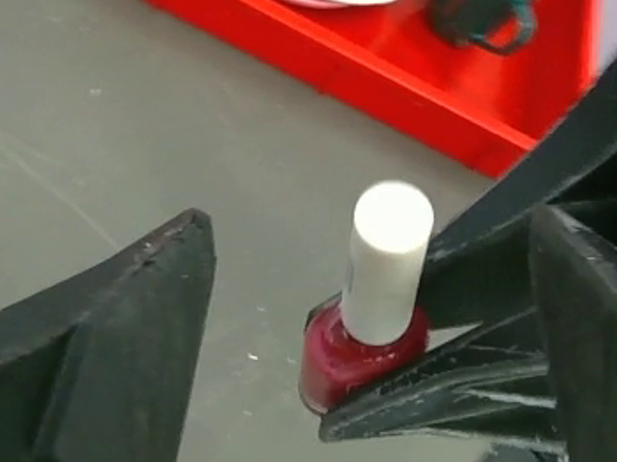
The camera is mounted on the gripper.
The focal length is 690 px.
Prompt: Compute the lateral displacement of the white cap from the center of the fingertips. I need it in metres. Format: JSON Count left as positive.
Response: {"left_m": -0.005}

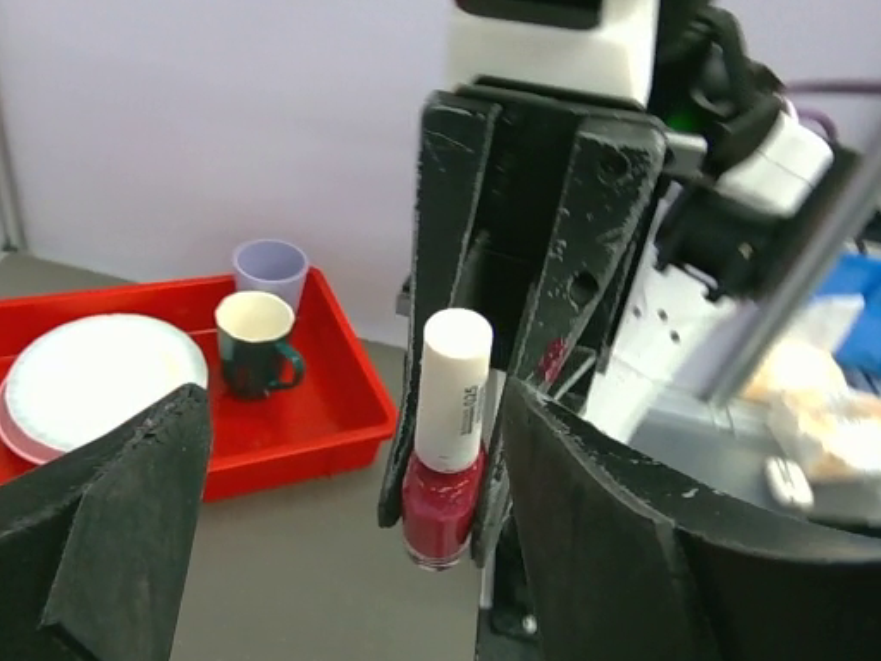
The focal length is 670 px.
Prompt: Compute the lateral displacement of the white cap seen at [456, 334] from the center of the fingertips. I need it in metres. Format: JSON Count left as positive.
Response: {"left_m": -0.022}

